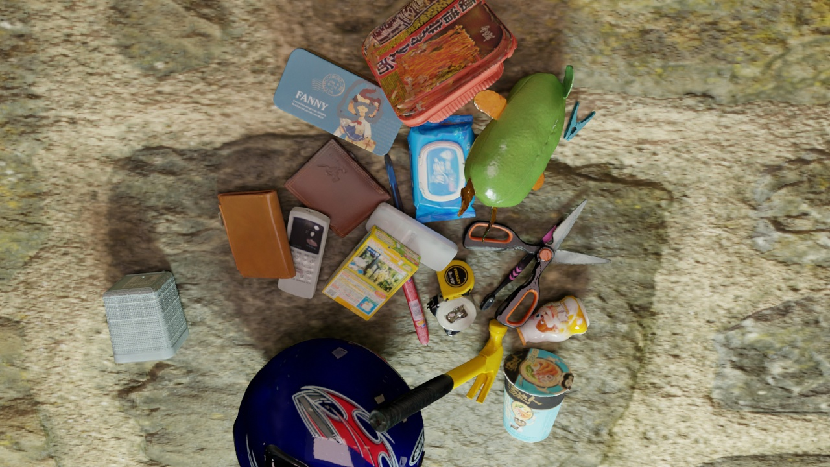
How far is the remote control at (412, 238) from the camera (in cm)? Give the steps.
Edges: (371, 214), (451, 261)
Physical size across the line of sight: about 13.6 cm
Apparent size = sqrt((451 - 371)^2 + (261 - 214)^2) = 93 px
Focal length: about 600 px
Distance = focal length * physical size / apparent size = 600 * 13.6 / 93 = 87.7 cm
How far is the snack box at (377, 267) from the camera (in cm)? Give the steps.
Edges: (399, 241), (346, 307)
Physical size across the line of sight: about 12.7 cm
Apparent size = sqrt((399 - 346)^2 + (307 - 241)^2) = 85 px
Distance = focal length * physical size / apparent size = 600 * 12.7 / 85 = 89.6 cm
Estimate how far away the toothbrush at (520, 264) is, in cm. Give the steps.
Edges: (556, 227), (480, 309)
Physical size across the line of sight: about 17.3 cm
Apparent size = sqrt((556 - 480)^2 + (309 - 227)^2) = 112 px
Distance = focal length * physical size / apparent size = 600 * 17.3 / 112 = 92.7 cm
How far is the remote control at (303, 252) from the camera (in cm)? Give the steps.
Edges: (311, 209), (294, 295)
Physical size across the line of sight: about 13.0 cm
Apparent size = sqrt((311 - 294)^2 + (295 - 209)^2) = 88 px
Distance = focal length * physical size / apparent size = 600 * 13.0 / 88 = 88.6 cm
